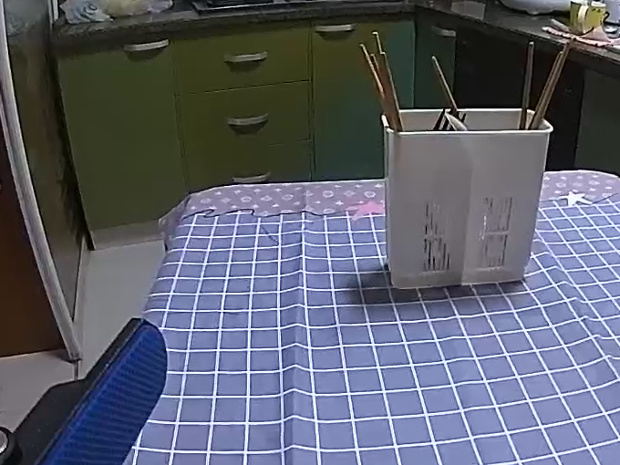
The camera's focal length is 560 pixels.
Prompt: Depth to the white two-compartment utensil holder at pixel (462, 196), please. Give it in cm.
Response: 48.6

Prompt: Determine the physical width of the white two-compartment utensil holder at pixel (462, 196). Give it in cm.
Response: 13.8

